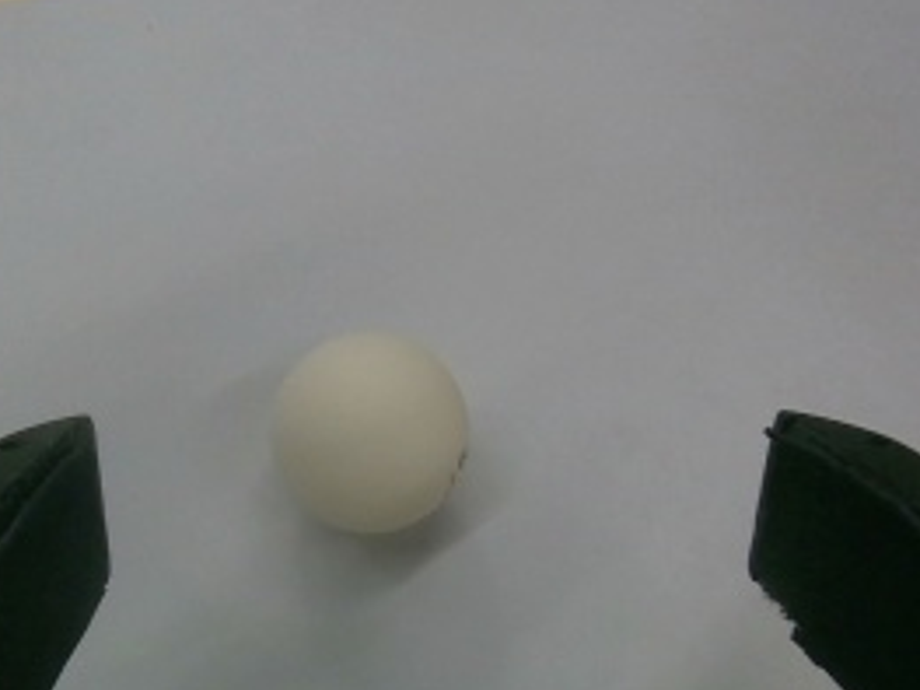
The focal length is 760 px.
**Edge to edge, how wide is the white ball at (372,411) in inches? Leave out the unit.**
1.4

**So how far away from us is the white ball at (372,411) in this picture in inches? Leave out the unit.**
5.4

